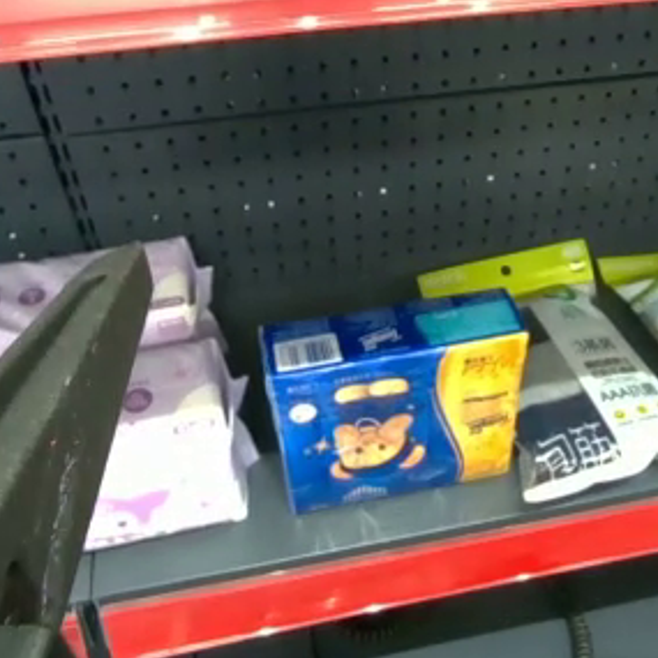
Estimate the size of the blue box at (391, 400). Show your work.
Physical size: about 16.0 cm
Endpoints: (274, 420), (521, 380)
Size in the image = sqrt((521 - 274)^2 + (420 - 380)^2) = 250 px
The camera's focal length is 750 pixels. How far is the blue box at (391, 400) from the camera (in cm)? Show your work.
Distance = focal length * physical size / size in the image = 750 * 16.0 / 250 = 48.0 cm
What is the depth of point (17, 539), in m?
0.081
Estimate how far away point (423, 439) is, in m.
0.505
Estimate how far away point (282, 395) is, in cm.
44.8
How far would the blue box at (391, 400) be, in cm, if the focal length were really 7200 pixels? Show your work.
Distance = focal length * physical size / size in the image = 7200 * 16.0 / 250 = 460.8 cm
